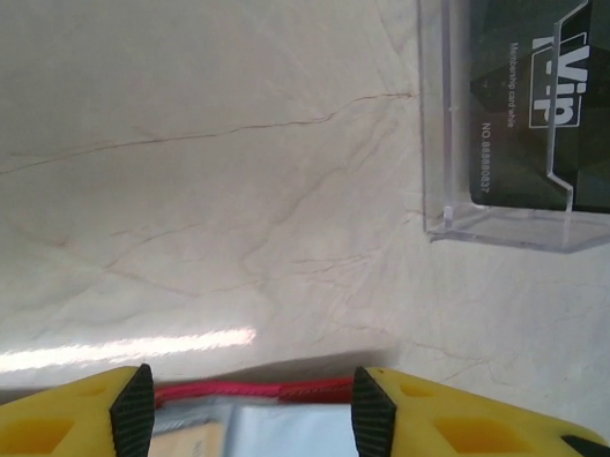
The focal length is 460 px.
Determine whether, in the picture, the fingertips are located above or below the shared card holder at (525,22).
below
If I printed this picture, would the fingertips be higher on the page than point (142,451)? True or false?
true
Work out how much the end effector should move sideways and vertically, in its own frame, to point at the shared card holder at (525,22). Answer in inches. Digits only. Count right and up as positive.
3.7, 2.6
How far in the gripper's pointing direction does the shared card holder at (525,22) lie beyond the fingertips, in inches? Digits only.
3.9
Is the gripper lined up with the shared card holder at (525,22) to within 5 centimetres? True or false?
false
